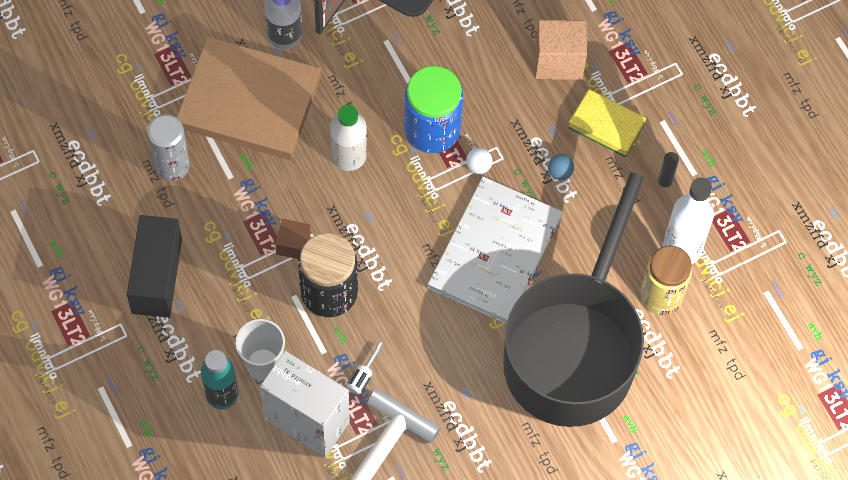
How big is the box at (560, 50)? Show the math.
Physical size ≈ 7.8 cm
Endpoints: (535, 50), (586, 50)
Size in pixels = 586 − 535 = 51 px
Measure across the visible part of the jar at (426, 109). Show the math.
Physical size ≈ 8.5 cm
Endpoints: (404, 109), (461, 109)
Size in pixels = 461 − 404 = 57 px
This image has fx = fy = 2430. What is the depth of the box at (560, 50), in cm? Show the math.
Distance = focal length × physical size / size in pixels = 2430 × 7.8 / 51 = 371.6 cm
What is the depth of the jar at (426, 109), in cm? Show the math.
Distance = focal length × physical size / size in pixels = 2430 × 8.5 / 57 = 362.4 cm
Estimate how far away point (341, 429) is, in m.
3.535
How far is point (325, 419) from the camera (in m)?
3.405
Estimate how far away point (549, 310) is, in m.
3.629
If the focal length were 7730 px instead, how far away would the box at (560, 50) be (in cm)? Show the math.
Distance = focal length × physical size / size in pixels = 7730 × 7.8 / 51 = 1182.2 cm
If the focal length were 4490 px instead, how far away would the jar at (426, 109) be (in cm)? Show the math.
Distance = focal length × physical size / size in pixels = 4490 × 8.5 / 57 = 669.6 cm
